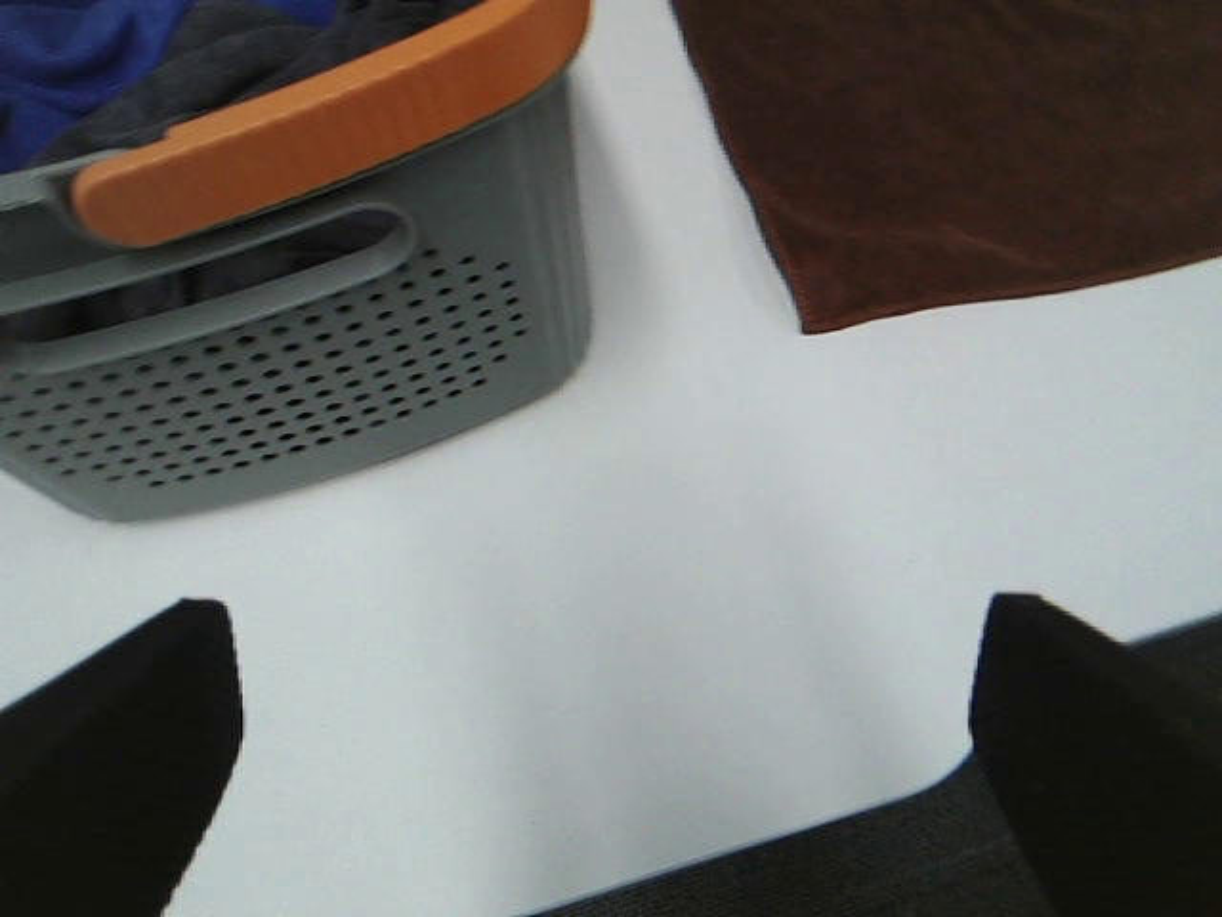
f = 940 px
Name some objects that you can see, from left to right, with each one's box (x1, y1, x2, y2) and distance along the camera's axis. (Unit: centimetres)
- gray plastic laundry basket: [0, 76, 588, 520]; 32.2 cm
- dark gray cloth: [40, 0, 481, 164]; 39.6 cm
- brown cloth: [672, 0, 1222, 332]; 45.5 cm

